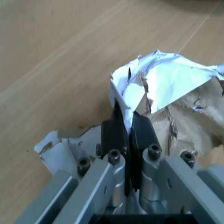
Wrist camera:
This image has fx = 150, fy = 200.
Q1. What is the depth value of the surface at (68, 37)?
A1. about 10.5 inches

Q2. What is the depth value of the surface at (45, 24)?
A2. about 10.8 inches

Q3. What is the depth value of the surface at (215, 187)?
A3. about 2.9 inches

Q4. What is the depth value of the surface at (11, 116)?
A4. about 8.1 inches

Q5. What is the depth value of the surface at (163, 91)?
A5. about 5.2 inches

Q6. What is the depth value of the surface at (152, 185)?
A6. about 3.6 inches

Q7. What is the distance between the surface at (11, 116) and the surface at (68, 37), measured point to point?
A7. about 5.4 inches

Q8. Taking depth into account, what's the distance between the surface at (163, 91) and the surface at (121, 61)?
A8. about 5.5 inches

